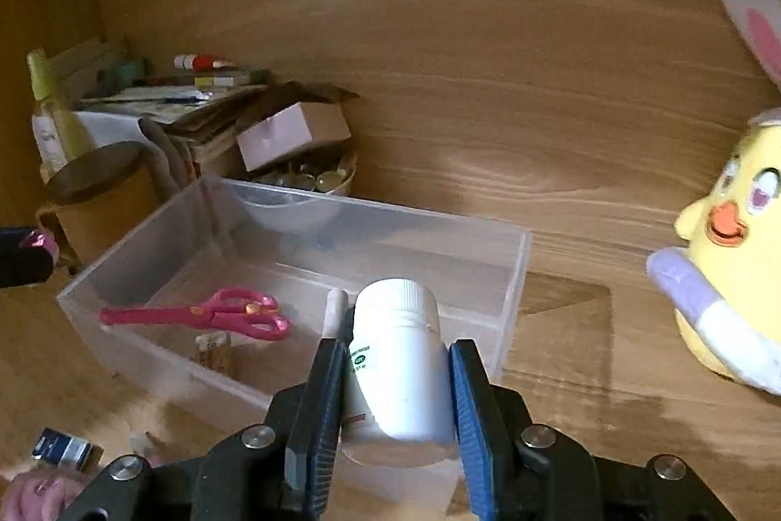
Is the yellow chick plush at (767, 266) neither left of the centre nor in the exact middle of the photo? Yes.
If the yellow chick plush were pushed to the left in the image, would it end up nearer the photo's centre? Yes.
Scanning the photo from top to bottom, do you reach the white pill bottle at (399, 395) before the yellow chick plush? No.
